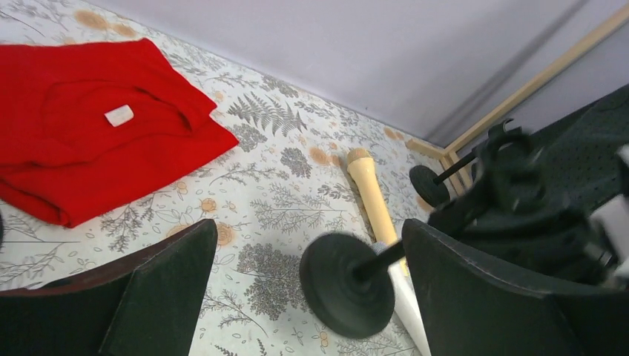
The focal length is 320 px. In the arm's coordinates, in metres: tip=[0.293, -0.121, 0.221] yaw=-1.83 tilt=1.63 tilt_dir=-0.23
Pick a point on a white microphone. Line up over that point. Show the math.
White microphone: at (409, 308)
Where the gripper would land: (181, 343)
Error right in the picture ~ 0.271 m
Error up in the picture ~ 0.080 m
Picture right, in the arm's axes = (cos(yaw), sin(yaw)) = (cos(-1.83), sin(-1.83)) = (-0.256, -0.967)
Picture up, in the arm's axes = (-sin(yaw), cos(yaw)) = (0.967, -0.256)
Move = error right * picture right + error up * picture up = 0.271 * (-0.256, -0.967) + 0.080 * (0.967, -0.256) = (0.008, -0.283) m
New position = tip + move = (0.293, -0.121) + (0.008, -0.283) = (0.301, -0.404) m
Length of the move = sqrt(0.008**2 + (-0.283)**2) = 0.283 m
Lined up before moving (within 0.02 m)? 0.283 >= 0.02, so no
